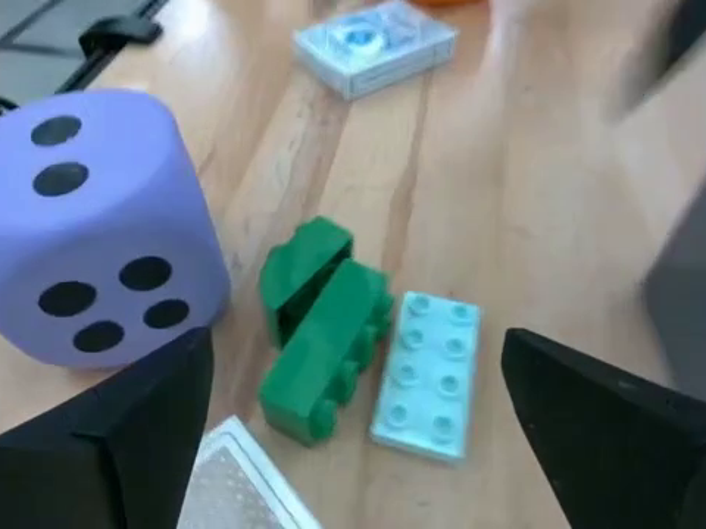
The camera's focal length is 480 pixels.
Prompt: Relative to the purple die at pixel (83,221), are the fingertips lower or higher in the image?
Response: In the image, the fingertips appear lower than the purple die at pixel (83,221).

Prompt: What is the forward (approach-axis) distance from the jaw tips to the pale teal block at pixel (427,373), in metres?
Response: That'd be 0.059 metres.

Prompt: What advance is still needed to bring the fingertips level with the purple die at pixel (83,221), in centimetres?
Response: 4.1 centimetres more.

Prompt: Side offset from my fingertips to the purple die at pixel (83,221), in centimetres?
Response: It's 8.0 centimetres to the left.

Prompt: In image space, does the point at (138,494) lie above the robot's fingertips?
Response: No.

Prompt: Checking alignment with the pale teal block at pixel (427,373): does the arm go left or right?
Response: For the pale teal block at pixel (427,373), it's right.

